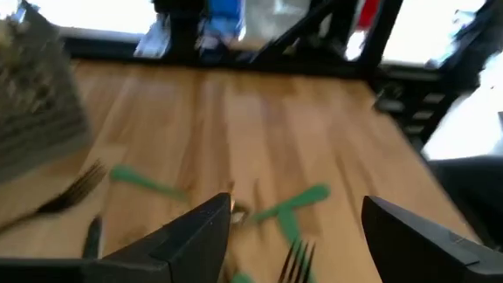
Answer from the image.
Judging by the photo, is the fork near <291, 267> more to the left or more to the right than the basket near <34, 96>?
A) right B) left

A) right

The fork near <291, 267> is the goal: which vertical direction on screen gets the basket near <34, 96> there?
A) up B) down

B) down

